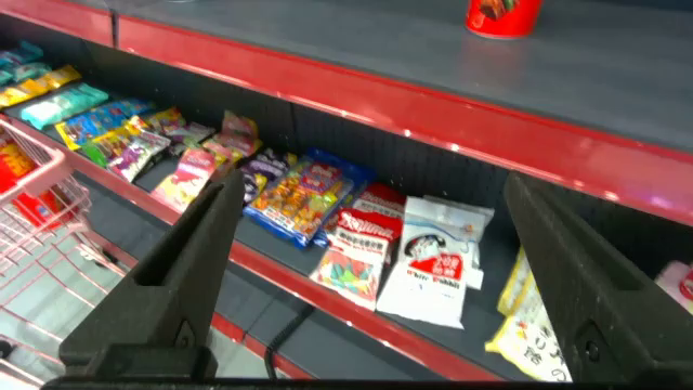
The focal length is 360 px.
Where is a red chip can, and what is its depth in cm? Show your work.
Position in the image: (501, 20)
Endpoints: (467, 19), (536, 19)
Size in pixels = 536 - 467 = 69 px
Real size ~ 6.2 cm
Distance from the camera = focal length * real size / size in pixels = 360 * 6.2 / 69 = 32.3 cm
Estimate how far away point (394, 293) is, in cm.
59.4
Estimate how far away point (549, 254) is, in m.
0.101
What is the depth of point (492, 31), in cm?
34.1
